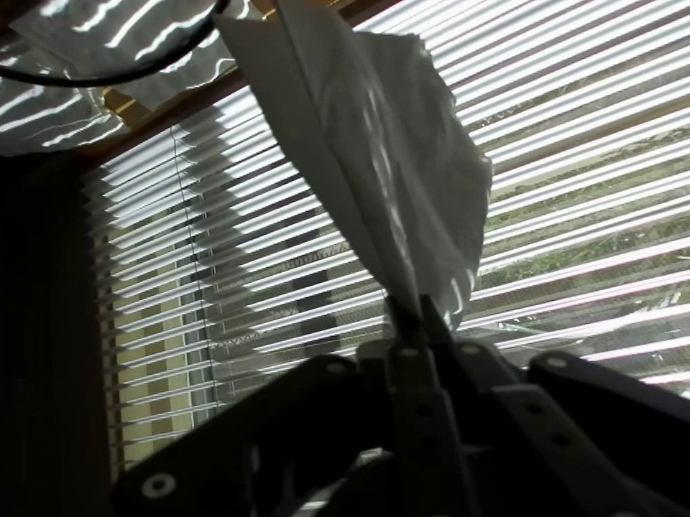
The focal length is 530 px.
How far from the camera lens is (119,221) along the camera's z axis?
639 mm

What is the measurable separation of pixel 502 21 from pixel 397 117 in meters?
0.34

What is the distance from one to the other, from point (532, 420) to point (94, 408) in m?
0.65

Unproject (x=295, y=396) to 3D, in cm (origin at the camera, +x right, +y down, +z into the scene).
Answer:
(-1.0, 2.8, 10.7)

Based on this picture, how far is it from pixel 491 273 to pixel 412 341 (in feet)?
1.09

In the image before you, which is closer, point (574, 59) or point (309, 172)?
point (309, 172)

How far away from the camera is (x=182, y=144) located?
0.60 meters

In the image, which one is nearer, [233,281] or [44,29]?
[44,29]

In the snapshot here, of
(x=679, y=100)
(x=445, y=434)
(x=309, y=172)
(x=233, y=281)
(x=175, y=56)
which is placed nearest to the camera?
(x=445, y=434)

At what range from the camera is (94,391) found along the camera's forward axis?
24.96 inches

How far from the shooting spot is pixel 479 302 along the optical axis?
450 mm

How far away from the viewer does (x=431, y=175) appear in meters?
0.17

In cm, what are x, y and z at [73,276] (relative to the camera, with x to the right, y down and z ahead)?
(-35.2, 2.3, 66.9)

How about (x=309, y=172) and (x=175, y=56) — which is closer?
(x=309, y=172)

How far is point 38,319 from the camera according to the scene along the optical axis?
69.5cm

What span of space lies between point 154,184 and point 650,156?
1.644 ft

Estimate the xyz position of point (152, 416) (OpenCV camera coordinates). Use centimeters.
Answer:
(-21.9, 18.0, 58.9)

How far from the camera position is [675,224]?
15.34 inches

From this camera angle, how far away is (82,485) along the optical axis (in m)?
0.64

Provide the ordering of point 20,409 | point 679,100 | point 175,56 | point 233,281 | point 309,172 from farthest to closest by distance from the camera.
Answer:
point 20,409 > point 233,281 > point 175,56 > point 679,100 > point 309,172

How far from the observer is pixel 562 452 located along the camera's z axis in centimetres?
8.8

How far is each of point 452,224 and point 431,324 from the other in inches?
1.46

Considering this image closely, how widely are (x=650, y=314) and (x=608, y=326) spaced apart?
0.094 ft
